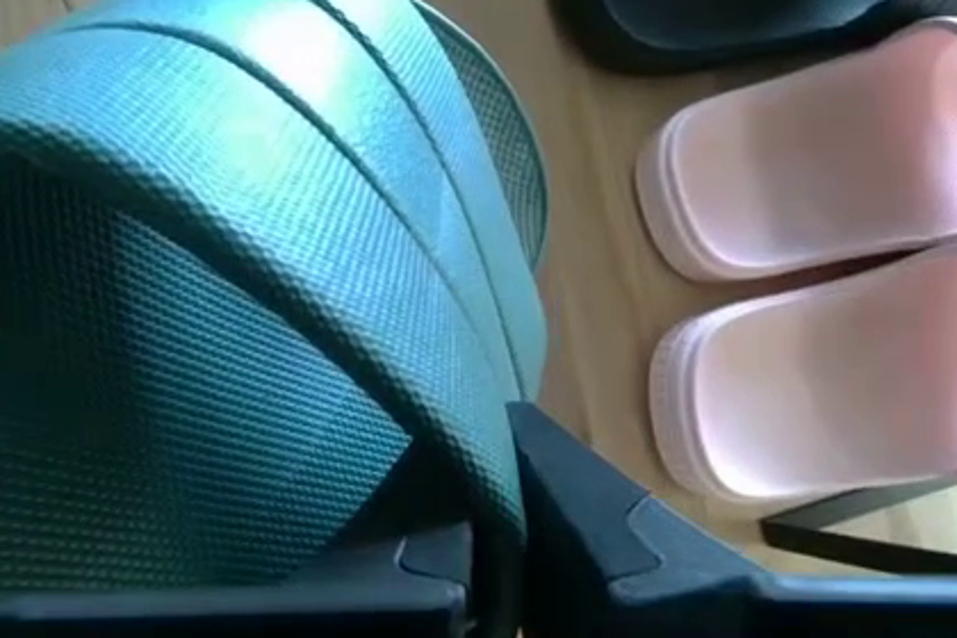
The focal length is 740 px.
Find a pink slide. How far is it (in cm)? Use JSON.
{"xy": [848, 160], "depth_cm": 31.9}
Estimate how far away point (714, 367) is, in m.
0.277
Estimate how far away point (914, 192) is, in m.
0.325
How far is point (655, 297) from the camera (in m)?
0.310
